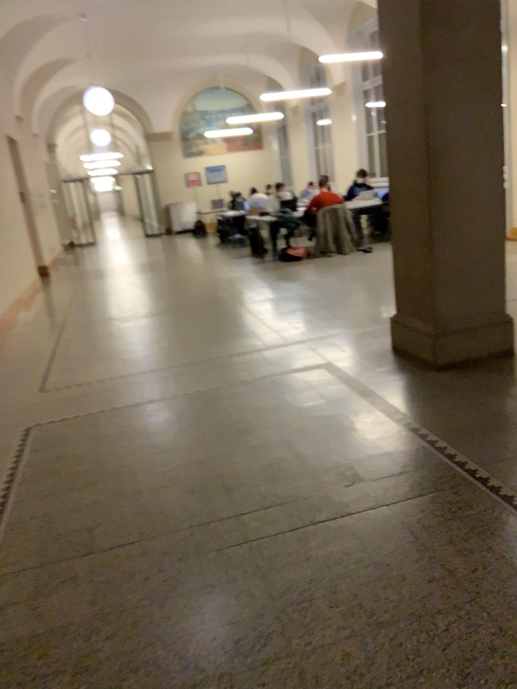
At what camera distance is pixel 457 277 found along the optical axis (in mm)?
3766

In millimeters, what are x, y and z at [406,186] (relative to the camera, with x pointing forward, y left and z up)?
(3734, -967, 979)

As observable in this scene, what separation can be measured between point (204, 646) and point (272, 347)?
10.3 feet

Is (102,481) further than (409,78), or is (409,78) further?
(409,78)

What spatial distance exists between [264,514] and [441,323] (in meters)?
2.02

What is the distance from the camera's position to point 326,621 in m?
1.82

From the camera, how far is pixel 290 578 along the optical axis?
6.68 feet

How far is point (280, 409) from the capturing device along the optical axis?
3543 millimetres

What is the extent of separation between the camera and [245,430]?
3301 mm

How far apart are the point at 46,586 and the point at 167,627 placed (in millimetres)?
572

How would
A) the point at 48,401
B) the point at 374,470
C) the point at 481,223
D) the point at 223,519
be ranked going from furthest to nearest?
1. the point at 48,401
2. the point at 481,223
3. the point at 374,470
4. the point at 223,519

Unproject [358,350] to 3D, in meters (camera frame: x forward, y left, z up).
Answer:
(4.42, -0.77, -0.10)

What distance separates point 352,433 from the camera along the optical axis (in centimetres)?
309

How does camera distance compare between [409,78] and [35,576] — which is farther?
[409,78]

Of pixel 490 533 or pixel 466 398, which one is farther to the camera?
pixel 466 398

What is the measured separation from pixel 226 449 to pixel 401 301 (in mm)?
1831

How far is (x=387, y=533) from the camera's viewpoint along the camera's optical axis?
222cm

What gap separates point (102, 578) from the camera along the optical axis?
216cm

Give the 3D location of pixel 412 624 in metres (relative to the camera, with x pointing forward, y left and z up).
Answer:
(1.76, -0.47, -0.88)

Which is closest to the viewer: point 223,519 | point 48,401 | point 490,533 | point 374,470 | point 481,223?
point 490,533

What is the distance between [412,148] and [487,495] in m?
2.24

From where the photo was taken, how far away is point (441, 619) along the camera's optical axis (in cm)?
176

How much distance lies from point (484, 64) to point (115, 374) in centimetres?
336
